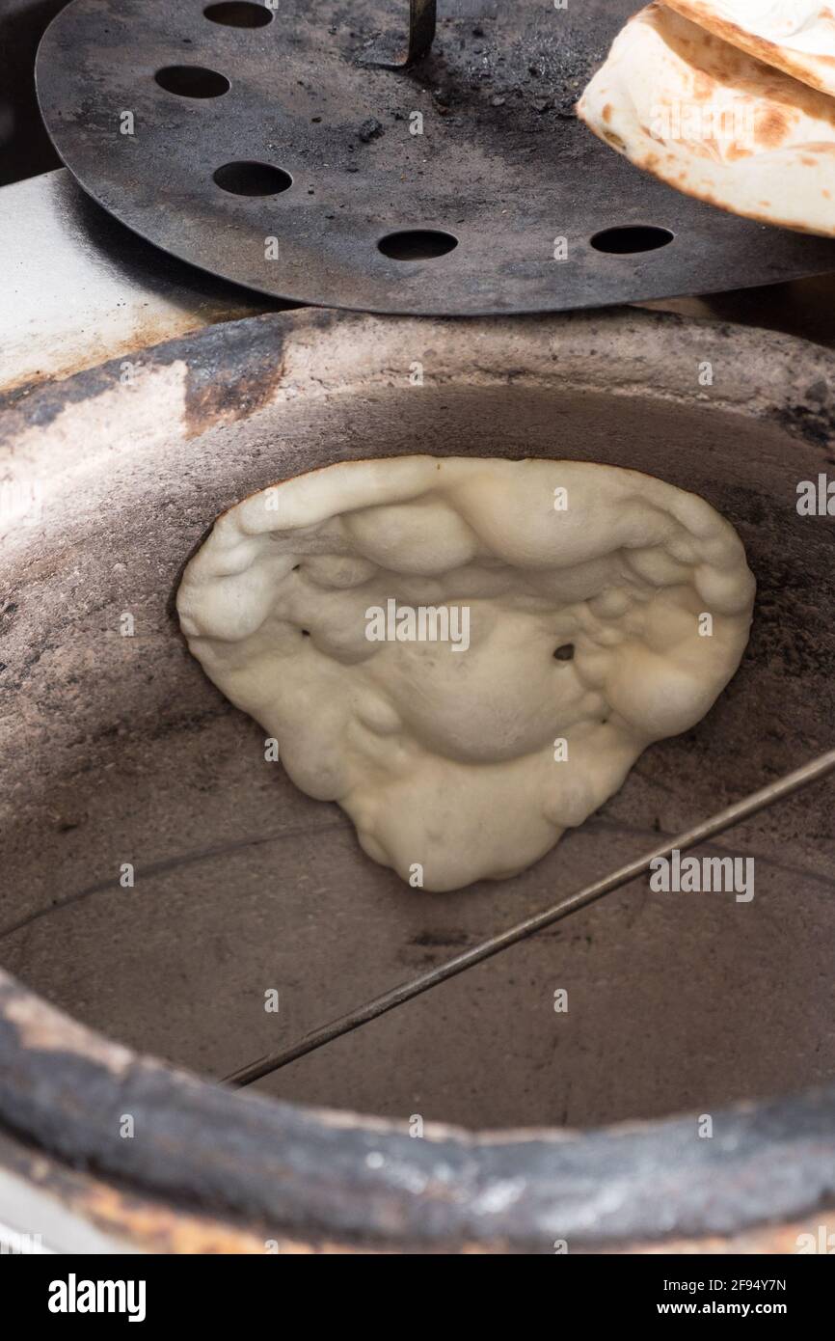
Looking at this photo, would you say the spot at column 45, row 454 is nearer to the camera than the baking lavash bread near column 491, row 690? True or false?

true

Estimate the camera's range to the spot at column 381, row 336. No need to be exact.

86 cm

Estimate the distance between the camera and the spot at column 273, row 715. No need to be exact.

98 cm

Between the baking lavash bread near column 491, row 690 and the spot at column 273, row 715, how far is it? No need to be exact.

10 cm

What's the z-distance of the spot at column 326, row 112 from the camera? No need to be exact.

93 cm

Next, the distance between the spot at column 326, row 112 and the spot at column 381, row 336. No need to be exact.

13 cm

